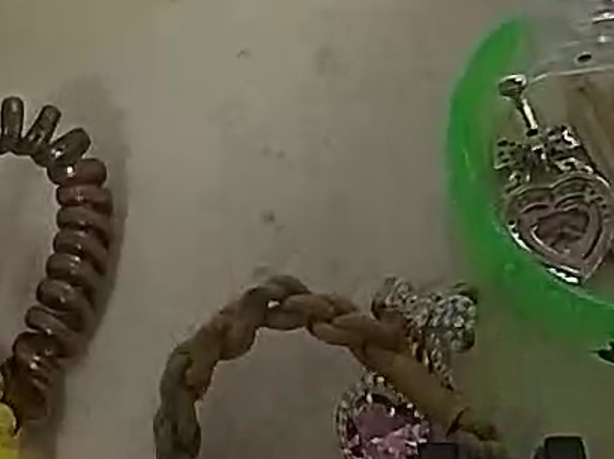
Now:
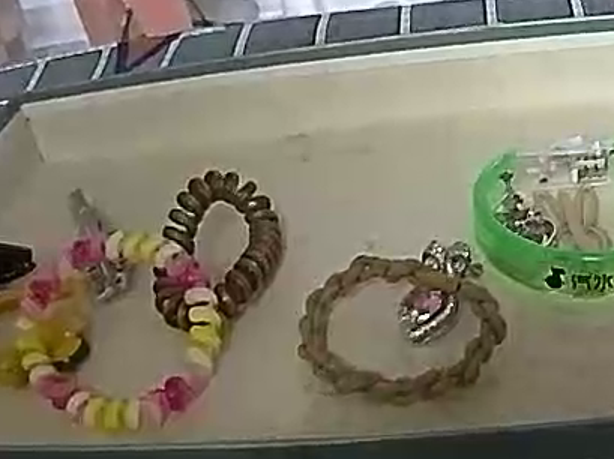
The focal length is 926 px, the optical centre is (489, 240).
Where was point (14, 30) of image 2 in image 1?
out of view
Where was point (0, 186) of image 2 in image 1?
out of view
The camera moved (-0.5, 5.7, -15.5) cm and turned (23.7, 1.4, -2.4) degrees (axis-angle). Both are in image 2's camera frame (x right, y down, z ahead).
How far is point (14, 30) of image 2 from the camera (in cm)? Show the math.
Match in image 1: out of view, so can't triangulate
Depth by eye ~ 184.8 cm
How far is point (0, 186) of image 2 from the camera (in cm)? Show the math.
Match in image 1: out of view, so can't triangulate
Depth by eye ~ 35.5 cm
